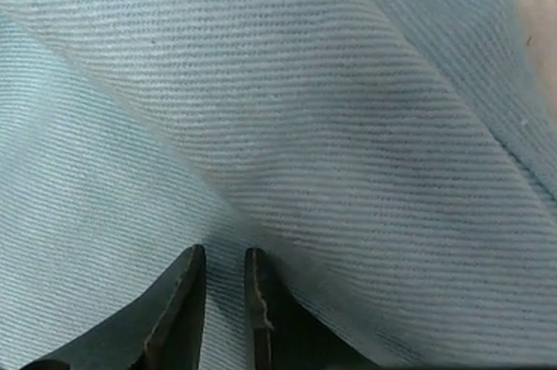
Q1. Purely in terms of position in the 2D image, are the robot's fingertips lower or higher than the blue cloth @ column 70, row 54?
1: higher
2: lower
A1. 2: lower

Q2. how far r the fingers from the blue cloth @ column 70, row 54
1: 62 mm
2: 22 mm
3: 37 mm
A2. 1: 62 mm

